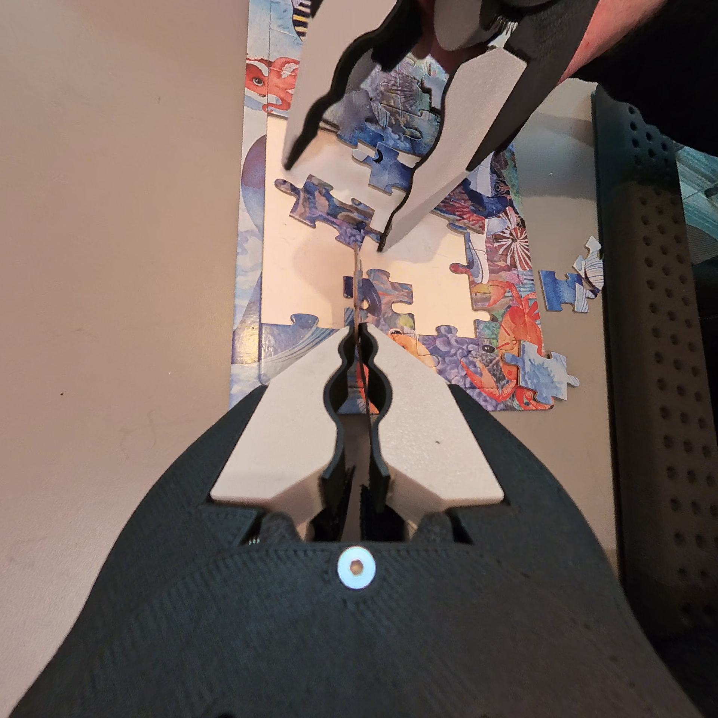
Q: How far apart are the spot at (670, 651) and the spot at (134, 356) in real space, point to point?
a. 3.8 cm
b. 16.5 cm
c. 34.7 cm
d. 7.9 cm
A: c.
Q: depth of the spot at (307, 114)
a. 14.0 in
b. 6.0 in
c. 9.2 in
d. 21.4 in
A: b.
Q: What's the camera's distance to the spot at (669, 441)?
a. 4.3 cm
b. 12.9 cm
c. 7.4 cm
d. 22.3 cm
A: d.
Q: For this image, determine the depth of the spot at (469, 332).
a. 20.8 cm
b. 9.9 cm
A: a.
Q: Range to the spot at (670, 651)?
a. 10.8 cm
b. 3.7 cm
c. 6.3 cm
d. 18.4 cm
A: d.
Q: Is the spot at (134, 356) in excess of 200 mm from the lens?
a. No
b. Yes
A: a.
